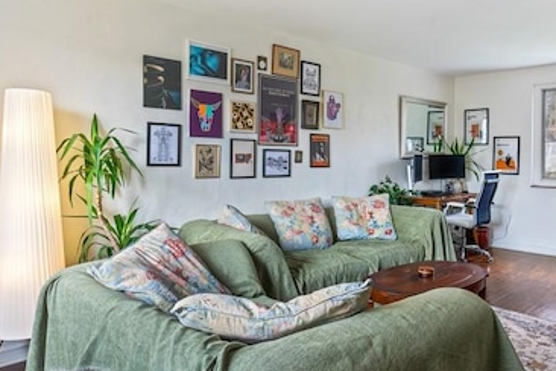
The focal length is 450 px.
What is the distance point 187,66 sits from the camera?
3.63 m

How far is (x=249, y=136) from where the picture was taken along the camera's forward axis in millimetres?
4045

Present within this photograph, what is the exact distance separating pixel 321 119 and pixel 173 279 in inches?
120

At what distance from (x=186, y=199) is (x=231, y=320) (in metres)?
2.47

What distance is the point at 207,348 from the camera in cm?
115

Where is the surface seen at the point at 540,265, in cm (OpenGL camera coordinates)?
(297, -90, -486)

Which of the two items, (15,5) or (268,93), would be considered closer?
(15,5)

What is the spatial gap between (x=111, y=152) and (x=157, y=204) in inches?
23.0

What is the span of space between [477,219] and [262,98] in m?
2.84

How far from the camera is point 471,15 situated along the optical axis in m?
3.54

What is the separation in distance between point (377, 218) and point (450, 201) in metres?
1.67

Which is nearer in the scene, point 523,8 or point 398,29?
point 523,8

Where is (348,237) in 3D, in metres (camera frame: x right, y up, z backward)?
(0.64, -0.46, -3.94)

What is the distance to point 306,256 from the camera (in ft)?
11.1

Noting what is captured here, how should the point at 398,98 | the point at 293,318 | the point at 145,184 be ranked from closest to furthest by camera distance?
1. the point at 293,318
2. the point at 145,184
3. the point at 398,98

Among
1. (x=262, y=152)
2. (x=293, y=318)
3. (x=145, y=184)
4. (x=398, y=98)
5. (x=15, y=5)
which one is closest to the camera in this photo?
(x=293, y=318)

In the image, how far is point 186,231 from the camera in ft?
10.1

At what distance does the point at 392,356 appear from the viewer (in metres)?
1.23

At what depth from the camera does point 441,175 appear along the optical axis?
5564 millimetres

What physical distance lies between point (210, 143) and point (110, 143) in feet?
2.66

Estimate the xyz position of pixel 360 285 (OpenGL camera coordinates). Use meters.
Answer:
(0.27, -0.32, -1.45)

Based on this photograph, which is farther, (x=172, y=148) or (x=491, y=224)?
(x=491, y=224)

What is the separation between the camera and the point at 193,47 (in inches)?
144
